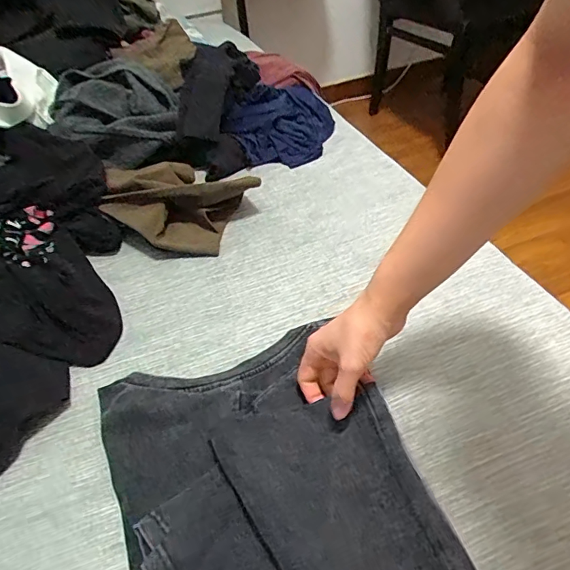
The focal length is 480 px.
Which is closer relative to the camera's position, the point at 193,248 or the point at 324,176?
the point at 193,248

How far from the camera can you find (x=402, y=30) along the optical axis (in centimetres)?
173.6

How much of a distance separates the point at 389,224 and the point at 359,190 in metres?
0.11

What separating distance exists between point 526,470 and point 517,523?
1.95 inches

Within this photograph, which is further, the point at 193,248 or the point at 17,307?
the point at 193,248

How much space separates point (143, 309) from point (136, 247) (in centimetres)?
13.1

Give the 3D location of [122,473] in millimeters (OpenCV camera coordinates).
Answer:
(-150, 174, 445)

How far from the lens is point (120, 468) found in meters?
0.45

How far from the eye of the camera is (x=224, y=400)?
0.49 m

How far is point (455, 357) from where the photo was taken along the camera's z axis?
20.73 inches

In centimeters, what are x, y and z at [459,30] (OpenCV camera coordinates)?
(66.5, -96.9, 183.9)

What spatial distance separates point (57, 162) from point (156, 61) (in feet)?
1.28

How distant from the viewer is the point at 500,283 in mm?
598

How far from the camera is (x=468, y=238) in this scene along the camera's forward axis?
15.39 inches

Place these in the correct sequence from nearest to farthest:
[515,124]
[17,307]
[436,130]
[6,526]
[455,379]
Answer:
[515,124] < [6,526] < [455,379] < [17,307] < [436,130]

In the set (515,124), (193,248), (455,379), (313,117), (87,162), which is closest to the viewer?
(515,124)

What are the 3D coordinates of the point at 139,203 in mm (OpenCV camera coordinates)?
(-215, -120, 714)

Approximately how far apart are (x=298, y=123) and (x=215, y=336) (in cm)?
48.4

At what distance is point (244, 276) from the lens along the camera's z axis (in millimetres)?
654

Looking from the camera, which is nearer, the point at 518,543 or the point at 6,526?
the point at 518,543

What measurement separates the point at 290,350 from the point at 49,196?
469mm

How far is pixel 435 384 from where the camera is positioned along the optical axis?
505 millimetres

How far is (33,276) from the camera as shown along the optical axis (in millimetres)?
615
